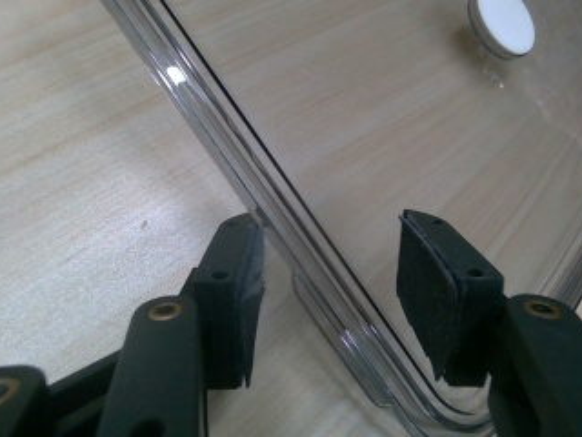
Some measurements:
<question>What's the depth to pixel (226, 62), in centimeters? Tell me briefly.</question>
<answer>Roughly 13.8cm from the viewpoint.</answer>
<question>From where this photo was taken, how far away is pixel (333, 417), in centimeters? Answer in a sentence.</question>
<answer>It's about 11.3cm away.</answer>
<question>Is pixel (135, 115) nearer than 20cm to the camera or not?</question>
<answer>yep</answer>
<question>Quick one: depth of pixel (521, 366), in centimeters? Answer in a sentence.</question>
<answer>I'd say 6.0cm.</answer>
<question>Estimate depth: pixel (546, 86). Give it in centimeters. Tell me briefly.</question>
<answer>Somewhere near 20.4cm.</answer>
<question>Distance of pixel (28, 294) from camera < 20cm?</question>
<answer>yep</answer>
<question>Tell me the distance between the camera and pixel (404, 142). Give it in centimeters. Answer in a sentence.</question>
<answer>It's roughly 15.5cm from the lens.</answer>
